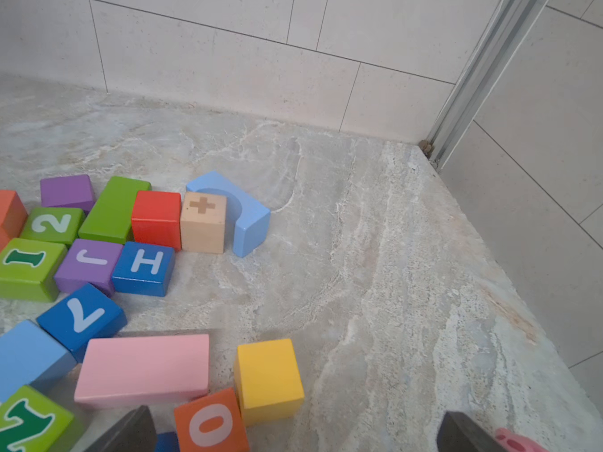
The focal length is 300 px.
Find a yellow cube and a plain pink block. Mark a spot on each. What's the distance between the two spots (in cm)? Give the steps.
Yellow cube: at (269, 388), depth ≈ 14.6 cm
Plain pink block: at (136, 370), depth ≈ 15.2 cm
Offset in the image plane ≈ 6.9 cm
Depth offset = 15.2 - 14.6 = 0.6 cm
Total distance = √(offset in the image plane² + depth offset²) = √(6.9² + 0.6²) = 6.9 cm
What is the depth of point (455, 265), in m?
0.287
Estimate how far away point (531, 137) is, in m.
0.346
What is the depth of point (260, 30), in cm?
35.7
